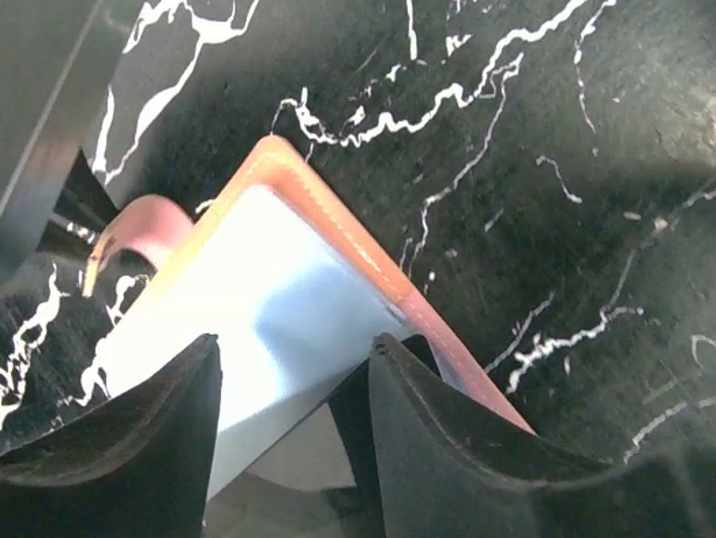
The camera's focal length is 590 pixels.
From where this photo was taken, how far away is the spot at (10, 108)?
approx. 41 mm

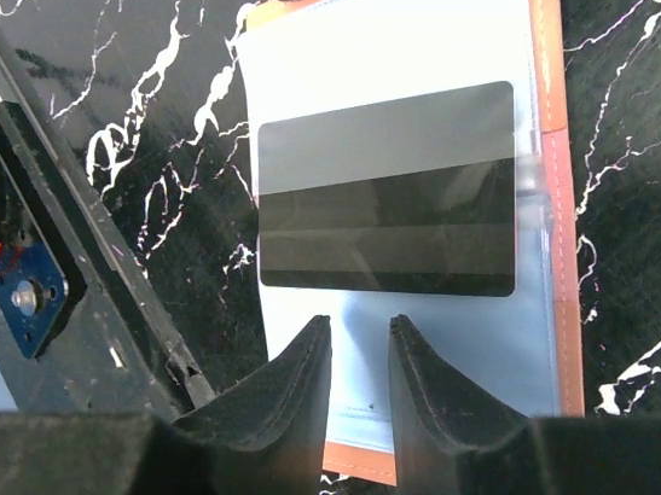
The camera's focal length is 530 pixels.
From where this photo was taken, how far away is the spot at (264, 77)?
approx. 182 mm

